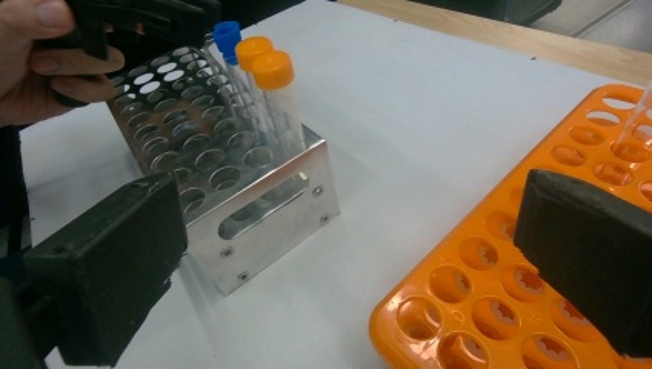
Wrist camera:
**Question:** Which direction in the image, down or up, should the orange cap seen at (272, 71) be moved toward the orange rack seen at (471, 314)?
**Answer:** down

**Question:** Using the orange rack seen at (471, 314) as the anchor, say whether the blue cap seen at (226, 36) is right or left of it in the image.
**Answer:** left

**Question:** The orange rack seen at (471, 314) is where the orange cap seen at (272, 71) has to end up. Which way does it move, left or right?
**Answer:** right

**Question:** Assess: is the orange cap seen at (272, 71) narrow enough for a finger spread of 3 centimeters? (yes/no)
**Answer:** yes

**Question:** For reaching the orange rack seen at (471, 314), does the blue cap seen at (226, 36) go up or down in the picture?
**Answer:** down

